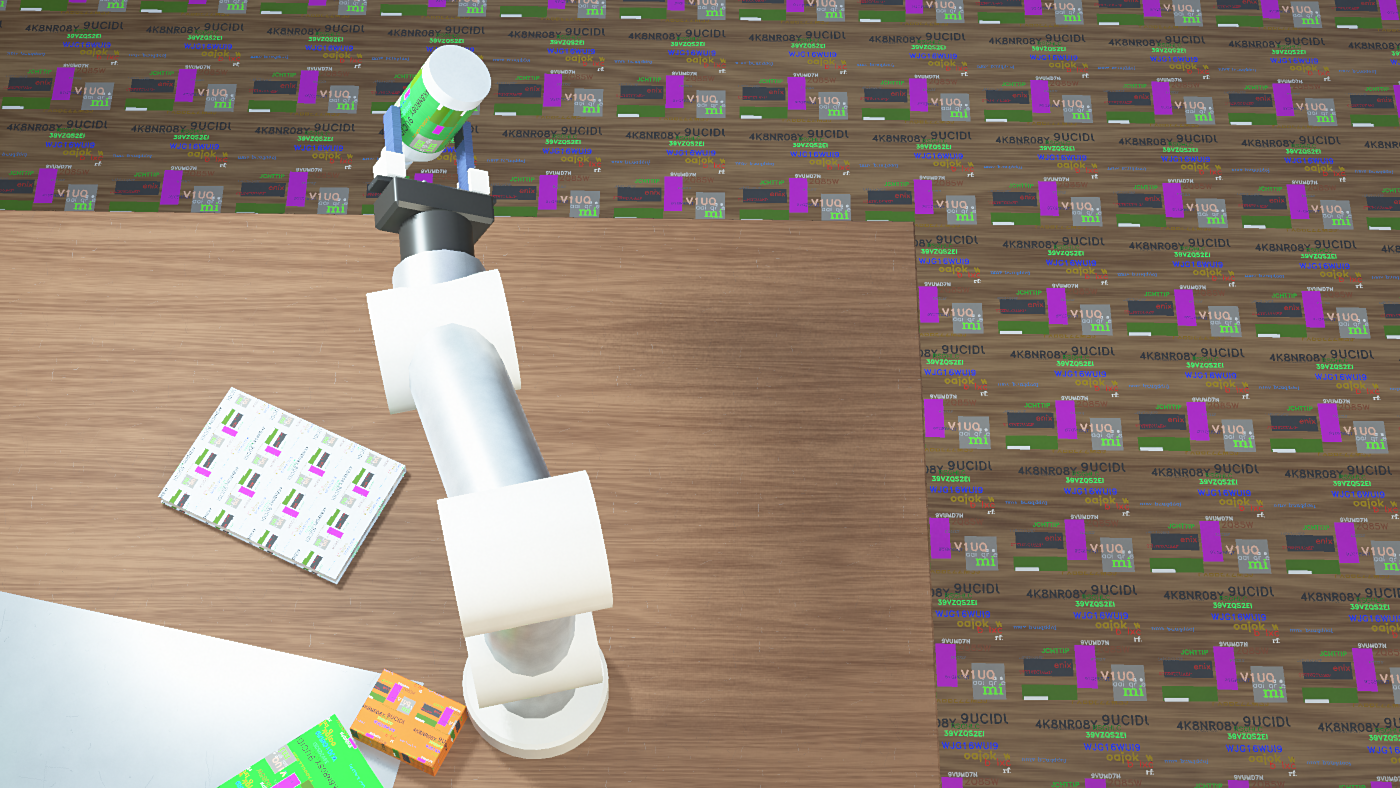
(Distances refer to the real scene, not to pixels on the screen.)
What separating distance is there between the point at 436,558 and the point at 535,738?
23.6 cm

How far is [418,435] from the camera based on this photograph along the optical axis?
238.1 cm

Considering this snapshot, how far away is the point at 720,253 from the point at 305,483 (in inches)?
20.46

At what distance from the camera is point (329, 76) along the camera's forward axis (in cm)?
375.1

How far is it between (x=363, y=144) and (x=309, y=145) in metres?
0.088

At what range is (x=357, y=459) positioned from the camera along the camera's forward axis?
2.351m

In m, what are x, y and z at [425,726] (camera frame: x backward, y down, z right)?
(-2.198, 0.323, -0.266)

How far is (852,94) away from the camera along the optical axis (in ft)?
12.297

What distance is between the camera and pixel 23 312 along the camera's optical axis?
8.023 ft

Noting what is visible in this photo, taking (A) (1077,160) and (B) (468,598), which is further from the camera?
(A) (1077,160)

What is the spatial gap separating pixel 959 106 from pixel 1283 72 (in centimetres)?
55.1

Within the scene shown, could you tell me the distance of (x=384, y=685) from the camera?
2.217m

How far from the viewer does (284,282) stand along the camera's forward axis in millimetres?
2468

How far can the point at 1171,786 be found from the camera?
3185mm

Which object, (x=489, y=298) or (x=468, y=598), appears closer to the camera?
(x=468, y=598)

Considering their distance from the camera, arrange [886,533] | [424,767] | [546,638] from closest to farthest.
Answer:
[546,638] → [424,767] → [886,533]

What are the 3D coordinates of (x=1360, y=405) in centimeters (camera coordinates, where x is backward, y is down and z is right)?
(-348.1, 1.8, 101.5)
